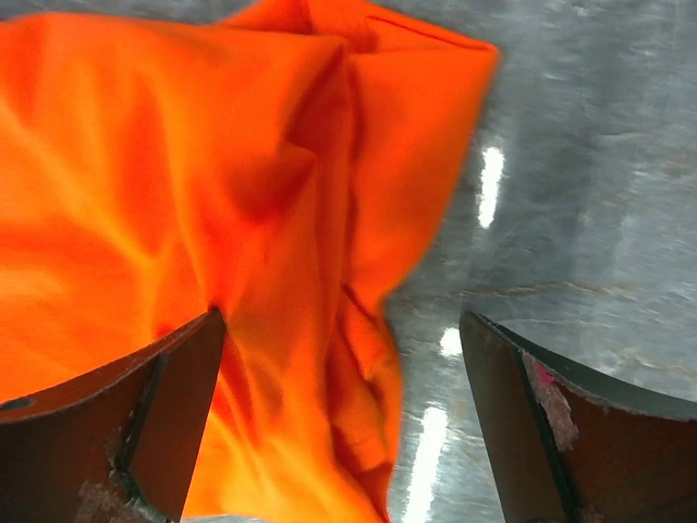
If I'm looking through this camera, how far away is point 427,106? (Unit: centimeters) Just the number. 12.3
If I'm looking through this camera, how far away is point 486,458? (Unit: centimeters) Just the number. 17.4
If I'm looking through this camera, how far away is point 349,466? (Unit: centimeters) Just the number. 14.7
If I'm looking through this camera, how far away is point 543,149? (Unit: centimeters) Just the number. 12.8
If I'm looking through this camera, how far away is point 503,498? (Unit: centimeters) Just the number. 11.2
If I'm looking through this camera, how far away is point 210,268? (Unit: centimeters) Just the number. 13.6
